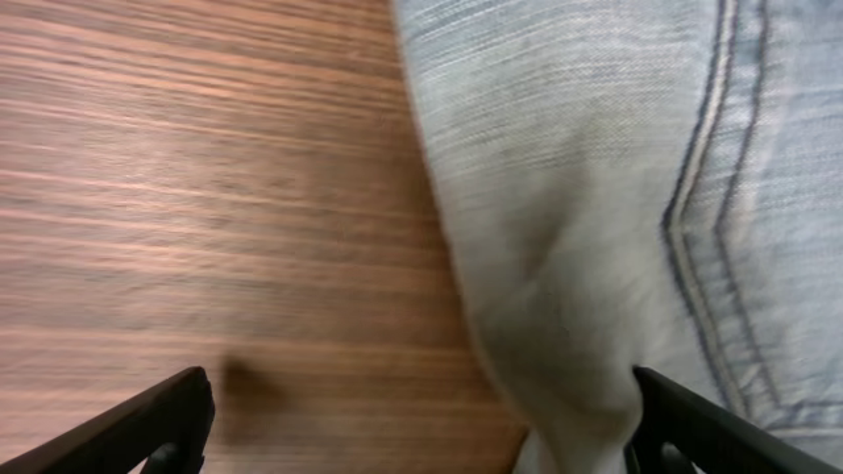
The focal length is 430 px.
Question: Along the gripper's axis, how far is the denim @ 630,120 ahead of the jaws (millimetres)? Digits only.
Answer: 49

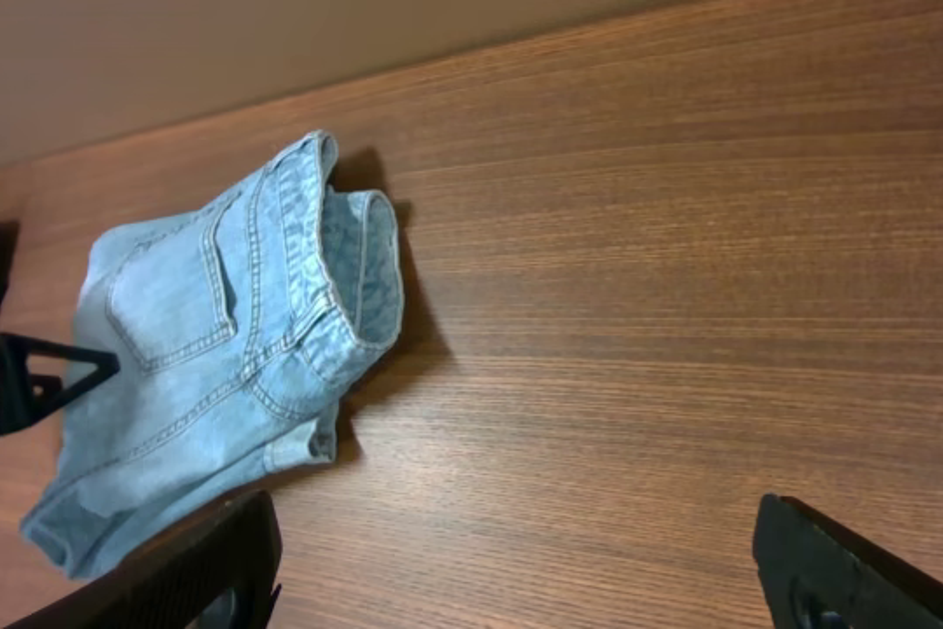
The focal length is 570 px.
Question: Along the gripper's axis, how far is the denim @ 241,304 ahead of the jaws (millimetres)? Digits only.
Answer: 270

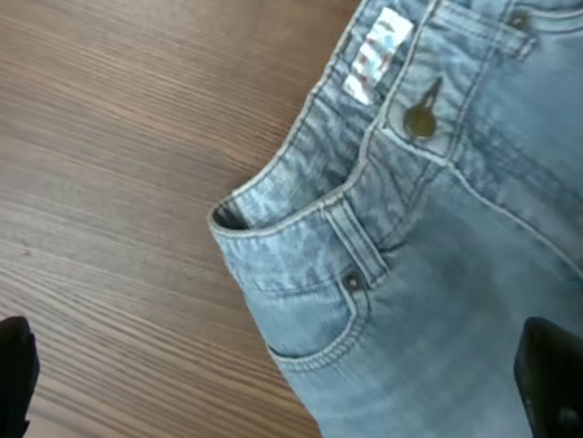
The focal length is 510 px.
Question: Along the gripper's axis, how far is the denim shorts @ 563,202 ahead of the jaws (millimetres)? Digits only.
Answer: 173

